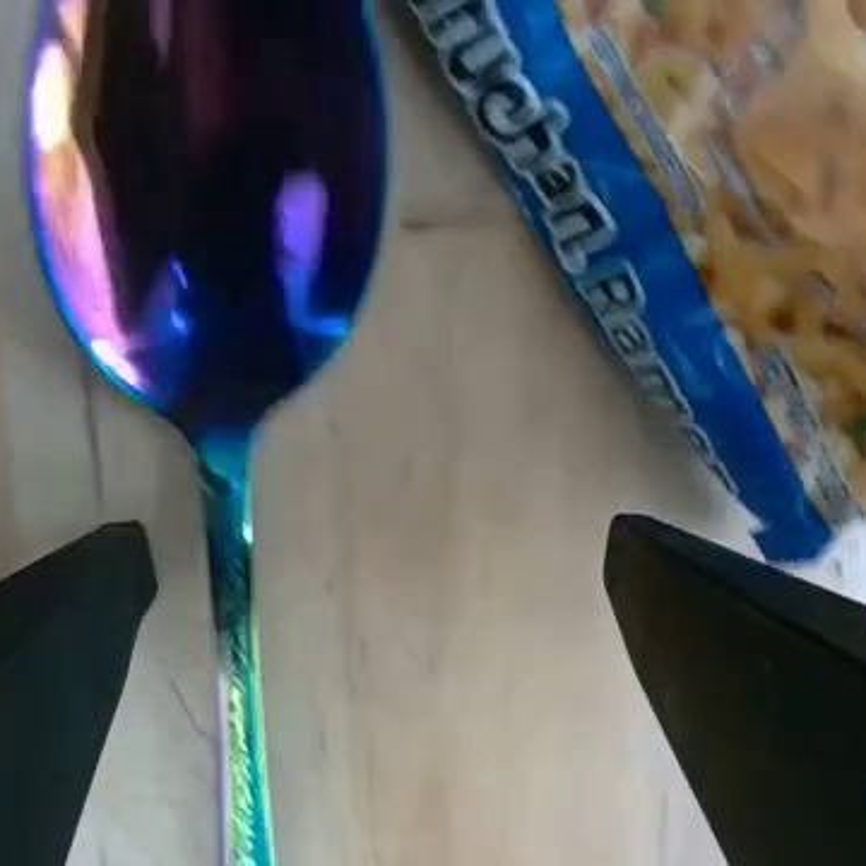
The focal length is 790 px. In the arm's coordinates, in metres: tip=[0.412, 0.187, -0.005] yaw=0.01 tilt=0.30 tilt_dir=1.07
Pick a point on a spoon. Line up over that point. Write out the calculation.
Spoon: at (208, 121)
Spot straight below the gripper: (381, 547)
Error right in the picture ≈ -0.025 m
Error up in the picture ≈ 0.055 m
Picture right, in the arm's axes = (cos(yaw), sin(yaw)) = (cos(0.01), sin(0.01)) = (1.000, 0.010)
Picture up, in the arm's axes = (-sin(yaw), cos(yaw)) = (-0.010, 1.000)
Move = error right × picture right + error up × picture up = -0.025 × (1.000, 0.010) + 0.055 × (-0.010, 1.000) = (-0.026, 0.055) m
Target = tip + move = (0.412, 0.187) + (-0.026, 0.055) = (0.386, 0.242) m
Distance to move = √((-0.026)² + 0.055²) = 0.061 m
Lined up already (within 0.02 m)? 0.061 ≥ 0.02, so no
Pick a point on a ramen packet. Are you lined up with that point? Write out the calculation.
Ramen packet: at (799, 167)
Spot straight below the gripper: (381, 547)
Error right in the picture ≈ 0.046 m
Error up in the picture ≈ 0.052 m
Picture right, in the arm's axes = (cos(yaw), sin(yaw)) = (cos(0.01), sin(0.01)) = (1.000, 0.010)
Picture up, in the arm's axes = (-sin(yaw), cos(yaw)) = (-0.010, 1.000)
Move = error right × picture right + error up × picture up = 0.046 × (1.000, 0.010) + 0.052 × (-0.010, 1.000) = (0.045, 0.052) m
Target = tip + move = (0.412, 0.187) + (0.045, 0.052) = (0.457, 0.239) m
Distance to move = √(0.045² + 0.052²) = 0.069 m
Lined up (within 0.02 m)? 0.069 ≥ 0.02, so no
